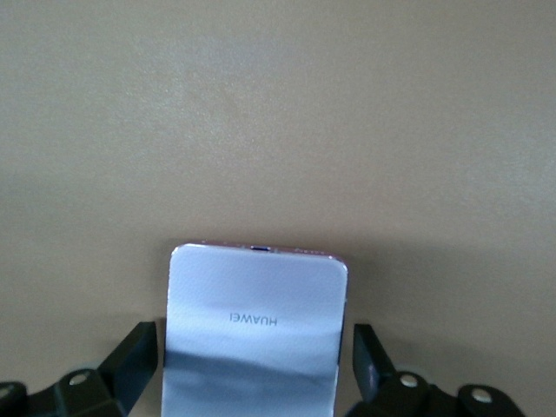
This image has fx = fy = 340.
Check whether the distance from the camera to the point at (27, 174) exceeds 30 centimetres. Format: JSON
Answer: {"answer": false}
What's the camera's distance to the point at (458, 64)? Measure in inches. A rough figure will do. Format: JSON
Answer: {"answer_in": 6}
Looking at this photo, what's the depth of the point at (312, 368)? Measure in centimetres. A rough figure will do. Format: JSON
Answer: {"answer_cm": 14}
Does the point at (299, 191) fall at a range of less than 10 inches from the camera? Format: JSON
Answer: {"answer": true}
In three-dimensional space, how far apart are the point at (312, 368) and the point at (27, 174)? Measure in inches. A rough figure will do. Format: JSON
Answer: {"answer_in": 6}
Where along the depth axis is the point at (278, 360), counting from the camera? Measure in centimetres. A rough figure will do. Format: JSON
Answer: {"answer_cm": 14}
